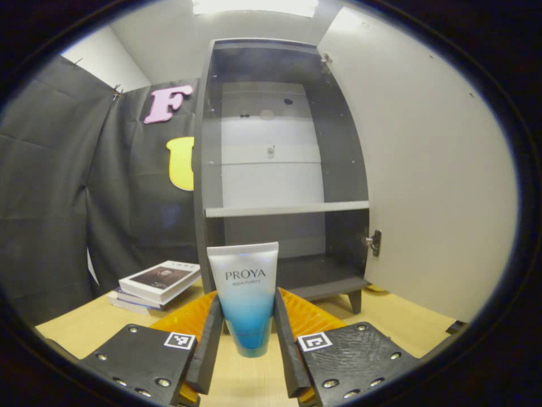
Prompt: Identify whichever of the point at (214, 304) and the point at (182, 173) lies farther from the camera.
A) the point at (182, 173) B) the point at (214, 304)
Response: A

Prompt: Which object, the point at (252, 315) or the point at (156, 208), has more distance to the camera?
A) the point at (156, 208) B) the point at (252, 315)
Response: A

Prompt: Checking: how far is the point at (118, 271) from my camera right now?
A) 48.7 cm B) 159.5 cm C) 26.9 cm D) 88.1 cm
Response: A

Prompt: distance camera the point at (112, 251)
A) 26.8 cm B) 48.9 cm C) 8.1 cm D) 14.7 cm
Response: B

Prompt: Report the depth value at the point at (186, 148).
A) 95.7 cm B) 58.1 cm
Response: B

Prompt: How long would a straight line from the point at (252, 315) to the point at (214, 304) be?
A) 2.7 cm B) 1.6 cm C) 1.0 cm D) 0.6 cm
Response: A

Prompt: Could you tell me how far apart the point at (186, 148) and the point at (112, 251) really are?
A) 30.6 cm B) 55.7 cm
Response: B

